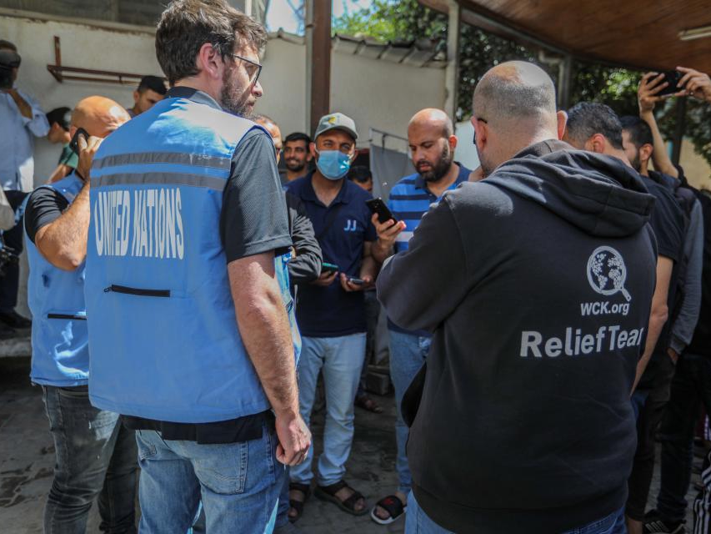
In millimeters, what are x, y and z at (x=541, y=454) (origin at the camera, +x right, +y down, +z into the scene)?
(473, 476, 1360)

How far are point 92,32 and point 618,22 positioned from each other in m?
5.77

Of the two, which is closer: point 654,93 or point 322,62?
point 654,93

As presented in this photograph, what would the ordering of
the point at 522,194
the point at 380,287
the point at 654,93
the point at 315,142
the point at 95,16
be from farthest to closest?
the point at 95,16
the point at 315,142
the point at 654,93
the point at 380,287
the point at 522,194

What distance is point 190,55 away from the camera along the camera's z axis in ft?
5.41

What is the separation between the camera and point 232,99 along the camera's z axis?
172 cm

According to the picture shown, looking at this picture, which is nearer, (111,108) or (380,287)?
(380,287)

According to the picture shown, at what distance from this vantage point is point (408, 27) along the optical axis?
960 cm

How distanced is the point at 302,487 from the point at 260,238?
234cm

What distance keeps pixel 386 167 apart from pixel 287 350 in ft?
16.3

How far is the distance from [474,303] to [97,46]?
5855 millimetres

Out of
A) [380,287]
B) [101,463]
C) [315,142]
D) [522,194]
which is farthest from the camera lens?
[315,142]

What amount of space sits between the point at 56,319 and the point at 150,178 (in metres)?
1.03

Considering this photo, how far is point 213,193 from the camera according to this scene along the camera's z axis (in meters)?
1.50

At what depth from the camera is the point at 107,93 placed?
5816 millimetres

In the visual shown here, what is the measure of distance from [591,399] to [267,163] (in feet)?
3.61

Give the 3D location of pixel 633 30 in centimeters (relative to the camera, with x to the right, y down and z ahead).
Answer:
(327, -278, 626)

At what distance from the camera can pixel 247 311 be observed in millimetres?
1497

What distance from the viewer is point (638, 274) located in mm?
1462

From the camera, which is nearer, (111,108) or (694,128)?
(111,108)

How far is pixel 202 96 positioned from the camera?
5.34 feet

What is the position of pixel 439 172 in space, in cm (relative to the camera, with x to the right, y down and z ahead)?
(52, -58, 328)

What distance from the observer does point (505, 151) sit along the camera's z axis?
5.25 ft
